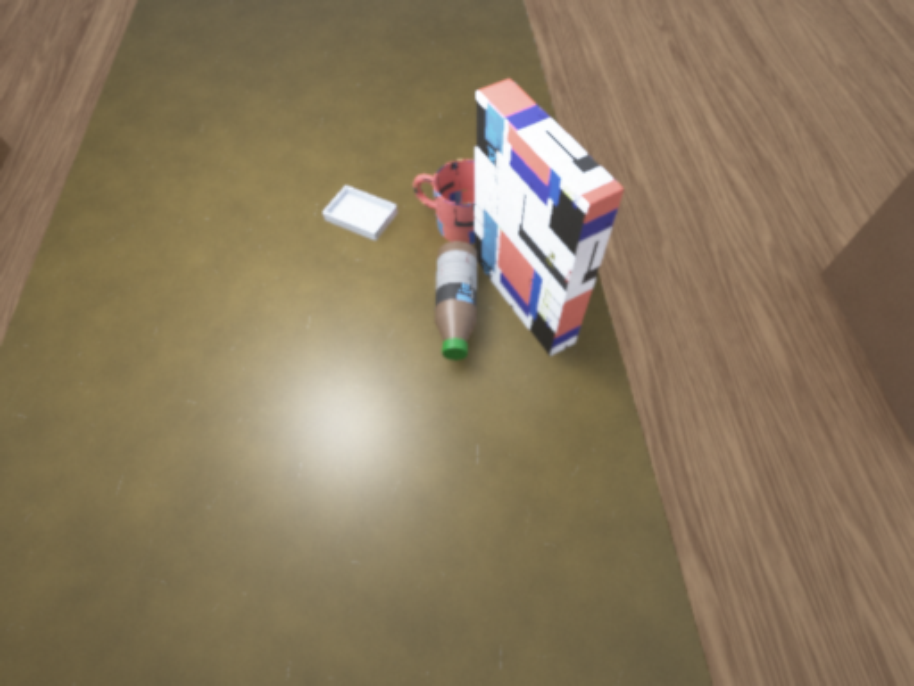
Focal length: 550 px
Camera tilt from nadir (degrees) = 31
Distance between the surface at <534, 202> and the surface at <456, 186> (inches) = 10.4
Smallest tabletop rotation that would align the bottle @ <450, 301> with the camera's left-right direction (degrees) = 89
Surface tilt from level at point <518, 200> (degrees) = 90
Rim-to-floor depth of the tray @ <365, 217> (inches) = 0.5
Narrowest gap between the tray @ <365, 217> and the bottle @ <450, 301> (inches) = 4.0
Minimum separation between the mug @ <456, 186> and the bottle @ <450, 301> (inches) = 1.5
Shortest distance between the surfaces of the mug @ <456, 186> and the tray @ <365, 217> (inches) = 1.3
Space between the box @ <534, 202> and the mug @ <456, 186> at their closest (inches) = 0.8
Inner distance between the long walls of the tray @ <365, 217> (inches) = 2.1
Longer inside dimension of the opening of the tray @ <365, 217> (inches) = 3.2
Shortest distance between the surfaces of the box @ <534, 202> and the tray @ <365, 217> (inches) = 5.4
